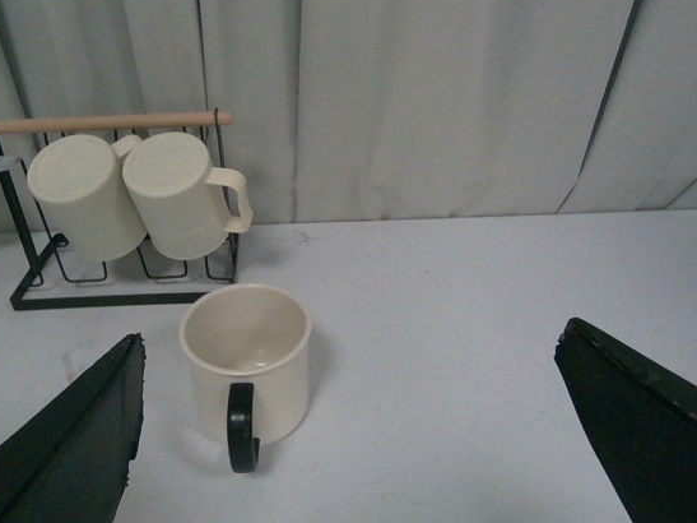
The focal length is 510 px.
can u tell if the cup located at (245, 332) is left or right of gripper
[A] left [B] right
A
Along the approach vector, what's the offset from the TCP to the cup located at (245, 332)?
[A] 24.7 centimetres [B] 136.6 centimetres [C] 77.2 centimetres [D] 43.6 centimetres
A
